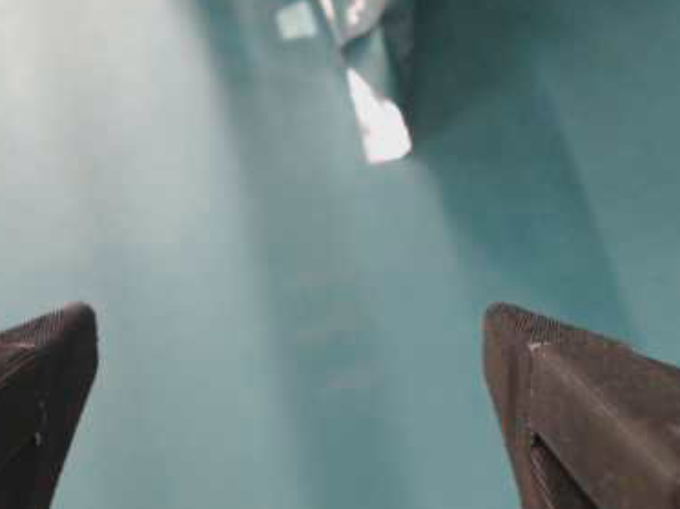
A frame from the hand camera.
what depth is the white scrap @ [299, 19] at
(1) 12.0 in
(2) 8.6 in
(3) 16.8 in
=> (3) 16.8 in
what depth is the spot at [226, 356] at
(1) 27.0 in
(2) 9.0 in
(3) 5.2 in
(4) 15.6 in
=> (4) 15.6 in
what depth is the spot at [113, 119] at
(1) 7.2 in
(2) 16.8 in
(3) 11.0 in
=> (2) 16.8 in
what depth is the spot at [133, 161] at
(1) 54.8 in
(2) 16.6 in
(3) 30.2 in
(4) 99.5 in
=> (2) 16.6 in
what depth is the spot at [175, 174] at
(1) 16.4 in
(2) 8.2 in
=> (1) 16.4 in
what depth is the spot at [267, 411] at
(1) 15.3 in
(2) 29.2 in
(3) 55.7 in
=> (1) 15.3 in
